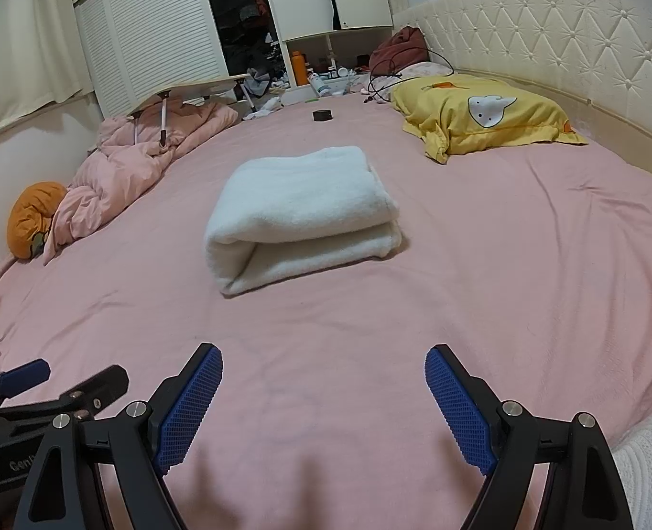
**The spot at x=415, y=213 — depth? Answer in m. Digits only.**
0.377

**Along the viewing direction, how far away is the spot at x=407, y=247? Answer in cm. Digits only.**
32.6

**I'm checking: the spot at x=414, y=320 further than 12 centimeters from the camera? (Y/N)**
Y.

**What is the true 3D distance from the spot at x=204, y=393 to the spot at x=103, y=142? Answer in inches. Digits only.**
61.0

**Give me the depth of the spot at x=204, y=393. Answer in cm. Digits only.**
9.3

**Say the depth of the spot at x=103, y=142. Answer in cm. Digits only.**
104.3

